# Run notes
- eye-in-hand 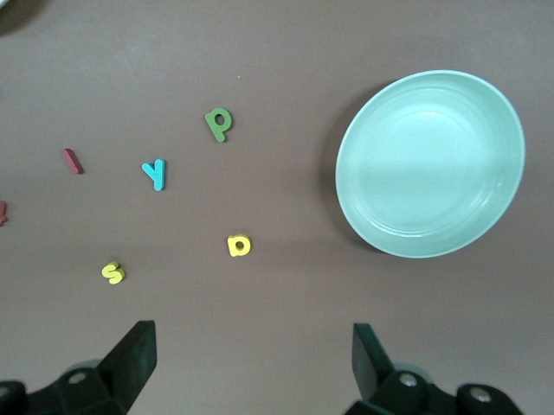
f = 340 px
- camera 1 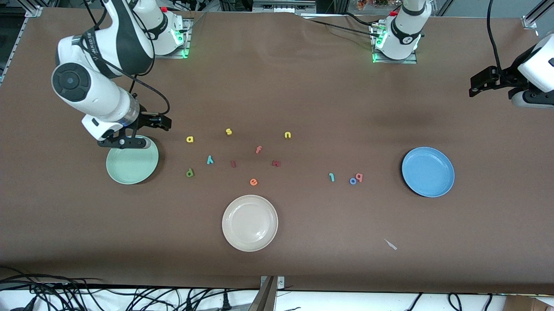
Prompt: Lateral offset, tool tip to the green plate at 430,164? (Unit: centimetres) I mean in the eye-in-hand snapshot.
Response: 17.9 cm to the right

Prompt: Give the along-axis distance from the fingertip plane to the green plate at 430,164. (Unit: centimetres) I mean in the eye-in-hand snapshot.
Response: around 21.3 cm

